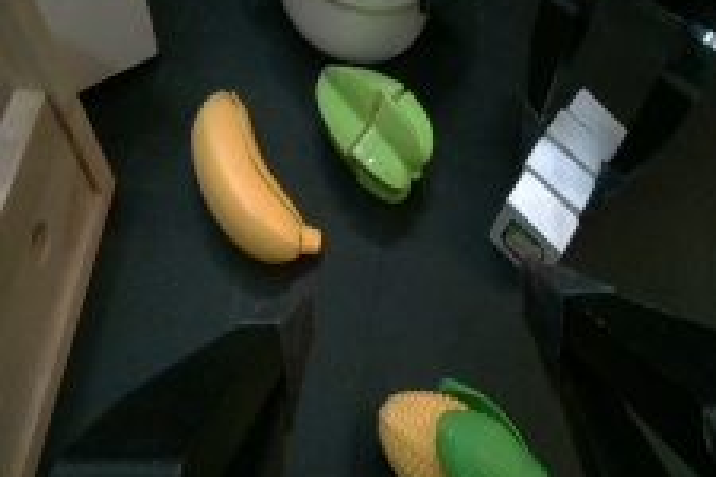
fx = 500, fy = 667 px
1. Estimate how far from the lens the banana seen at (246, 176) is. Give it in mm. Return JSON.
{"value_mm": 267}
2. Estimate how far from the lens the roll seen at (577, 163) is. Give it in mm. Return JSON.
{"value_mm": 294}
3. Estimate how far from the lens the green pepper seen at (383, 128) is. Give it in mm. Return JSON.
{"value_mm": 292}
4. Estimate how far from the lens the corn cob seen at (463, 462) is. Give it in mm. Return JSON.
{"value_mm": 220}
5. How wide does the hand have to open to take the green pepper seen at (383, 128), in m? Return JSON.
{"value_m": 0.051}
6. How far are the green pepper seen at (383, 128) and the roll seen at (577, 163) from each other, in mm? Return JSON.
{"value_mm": 115}
